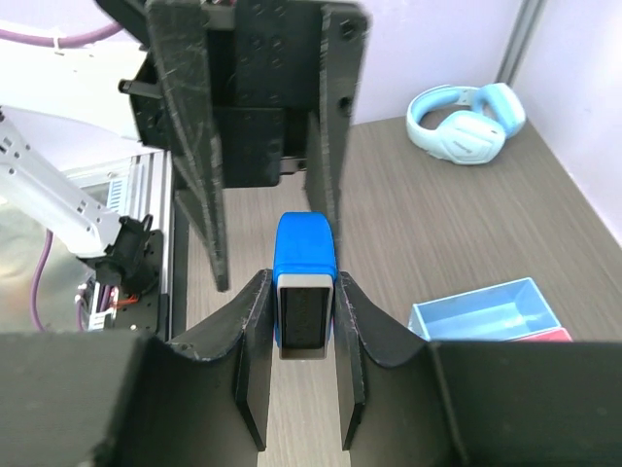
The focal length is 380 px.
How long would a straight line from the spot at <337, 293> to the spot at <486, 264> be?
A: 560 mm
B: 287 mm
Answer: A: 560 mm
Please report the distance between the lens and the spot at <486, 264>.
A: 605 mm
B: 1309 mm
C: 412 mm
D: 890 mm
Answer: A: 605 mm
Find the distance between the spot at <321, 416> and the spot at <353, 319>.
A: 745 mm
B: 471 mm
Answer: B: 471 mm
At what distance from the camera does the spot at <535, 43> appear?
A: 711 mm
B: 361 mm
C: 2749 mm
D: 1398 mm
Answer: A: 711 mm
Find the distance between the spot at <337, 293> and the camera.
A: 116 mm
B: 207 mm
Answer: A: 116 mm
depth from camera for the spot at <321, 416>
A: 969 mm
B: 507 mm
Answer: B: 507 mm
